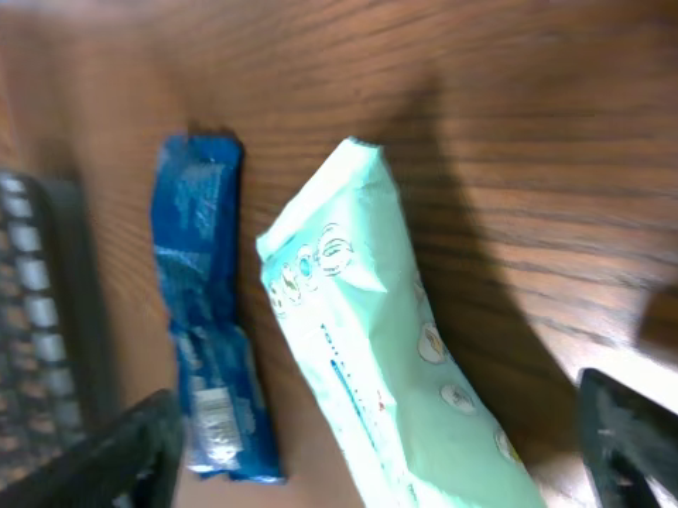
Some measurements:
### Should a centred tool travel away from or towards the left side of the frame to grab the blue packet located at [232, 445]?
Towards.

### Which direction, right or left, do you sweep the barcode to get it farther from the gripper, as the camera sees it?
Left.

